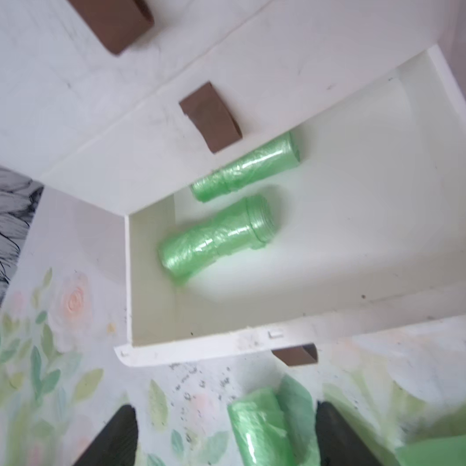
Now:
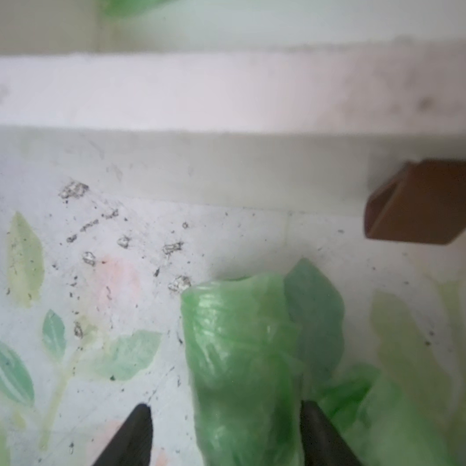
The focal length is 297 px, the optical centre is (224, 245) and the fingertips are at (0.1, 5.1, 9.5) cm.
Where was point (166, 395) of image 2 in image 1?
out of view
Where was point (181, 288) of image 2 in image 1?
[232, 403]
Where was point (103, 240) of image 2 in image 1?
[192, 385]
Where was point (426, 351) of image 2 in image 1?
[356, 412]
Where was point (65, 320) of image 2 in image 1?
[181, 433]
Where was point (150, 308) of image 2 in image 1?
[220, 418]
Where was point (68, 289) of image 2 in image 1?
[180, 415]
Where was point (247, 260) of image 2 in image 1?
[260, 380]
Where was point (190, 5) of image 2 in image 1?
[209, 270]
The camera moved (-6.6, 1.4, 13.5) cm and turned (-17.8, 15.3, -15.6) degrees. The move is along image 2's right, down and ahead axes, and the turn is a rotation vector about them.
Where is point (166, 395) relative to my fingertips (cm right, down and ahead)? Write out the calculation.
In image 1: out of view, so can't triangulate
Estimated depth: about 13.0 cm
Right of the camera: about -2.5 cm
Down from the camera: about 6.1 cm
Offset = (right, down, depth) - fingertips = (-2.5, 6.1, 13.0) - (0.1, 5.1, 9.5) = (-2.6, 1.0, 3.5) cm
Between the fingers? no
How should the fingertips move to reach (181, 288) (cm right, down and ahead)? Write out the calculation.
In image 1: (232, 403)
Lens distortion: small, but non-square pixels can throw off triangulation
Estimated depth: about 13.0 cm
Right of the camera: about -1.9 cm
Down from the camera: about 1.7 cm
Offset = (right, down, depth) - fingertips = (-1.9, 1.7, 13.0) - (0.1, 5.1, 9.5) = (-2.0, -3.4, 3.5) cm
Between the fingers? no
